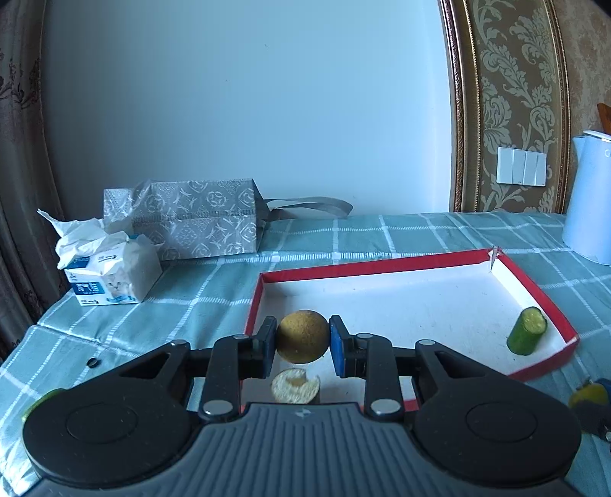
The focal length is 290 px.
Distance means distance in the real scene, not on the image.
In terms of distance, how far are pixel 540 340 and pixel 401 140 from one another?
21.89 inches

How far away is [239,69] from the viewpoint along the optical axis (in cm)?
58.3

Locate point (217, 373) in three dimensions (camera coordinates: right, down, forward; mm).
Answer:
(-24, 34, 74)

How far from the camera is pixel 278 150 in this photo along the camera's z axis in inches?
26.38

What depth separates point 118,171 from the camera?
716 mm

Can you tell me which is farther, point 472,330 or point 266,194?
point 266,194

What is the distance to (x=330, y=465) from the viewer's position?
4.4 centimetres

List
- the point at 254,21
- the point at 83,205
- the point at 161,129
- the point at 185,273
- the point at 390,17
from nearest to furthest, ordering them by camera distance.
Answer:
1. the point at 185,273
2. the point at 390,17
3. the point at 254,21
4. the point at 161,129
5. the point at 83,205

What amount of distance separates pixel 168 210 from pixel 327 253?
0.876 ft

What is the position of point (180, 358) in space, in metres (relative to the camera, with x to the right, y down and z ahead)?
(-0.039, 0.033, 0.081)

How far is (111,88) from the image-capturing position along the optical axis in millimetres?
599

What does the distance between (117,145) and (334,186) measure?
656 millimetres

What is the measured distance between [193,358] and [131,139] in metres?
0.830

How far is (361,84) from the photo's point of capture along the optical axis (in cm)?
57.6

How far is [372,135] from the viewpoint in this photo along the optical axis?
62.9 cm

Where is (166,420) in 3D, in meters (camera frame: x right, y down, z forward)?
(-0.031, 0.038, 0.052)

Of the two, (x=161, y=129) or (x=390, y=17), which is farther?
(x=161, y=129)

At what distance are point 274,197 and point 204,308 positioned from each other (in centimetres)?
44.8

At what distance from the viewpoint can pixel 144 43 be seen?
540 millimetres

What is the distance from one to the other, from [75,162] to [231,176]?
0.593m

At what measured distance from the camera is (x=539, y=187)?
54.9 centimetres

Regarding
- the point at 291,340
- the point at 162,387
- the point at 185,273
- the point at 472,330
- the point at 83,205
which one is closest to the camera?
the point at 162,387

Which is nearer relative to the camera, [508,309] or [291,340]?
[291,340]
